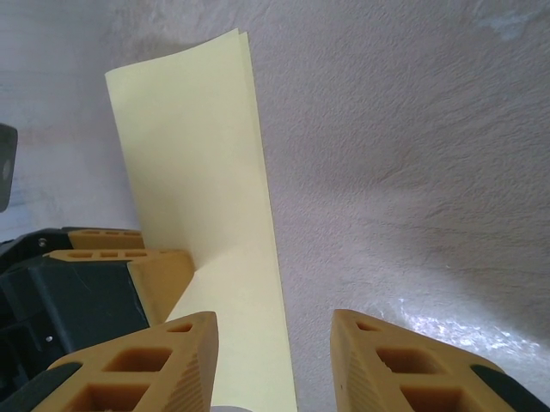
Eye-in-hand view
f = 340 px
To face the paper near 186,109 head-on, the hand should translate five centimetres left and four centimetres up.
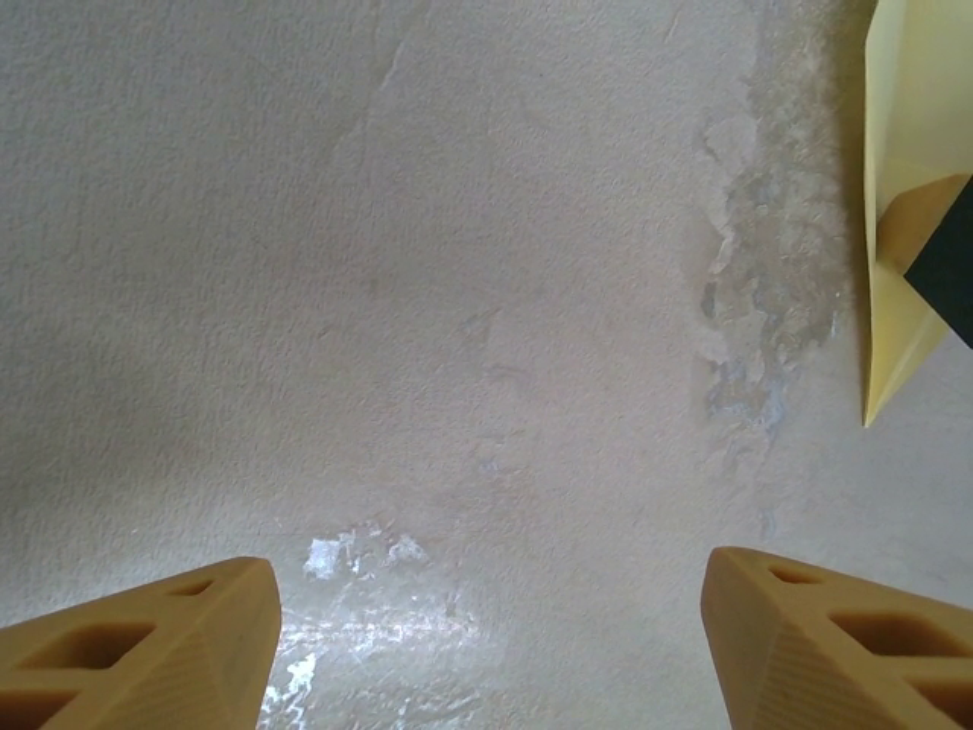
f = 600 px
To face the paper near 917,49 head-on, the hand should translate sixteen centimetres right and eight centimetres up.
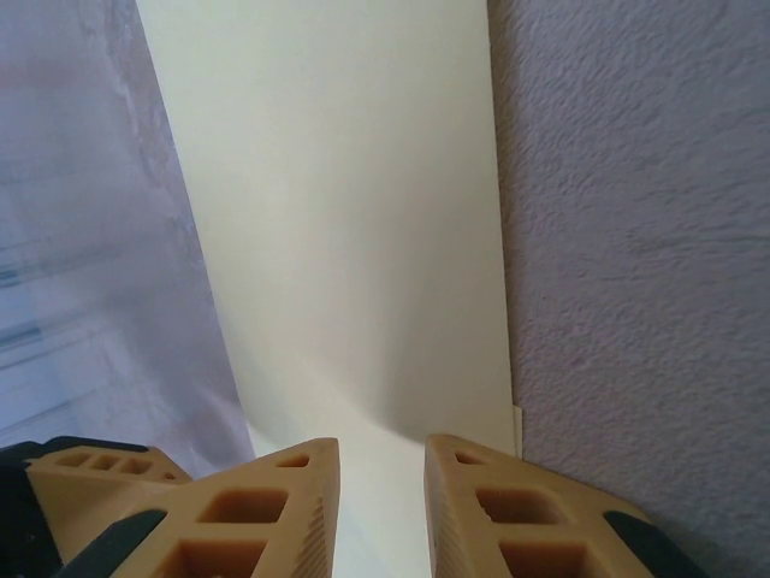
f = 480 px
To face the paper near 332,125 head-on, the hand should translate one centimetre left and six centimetres up.
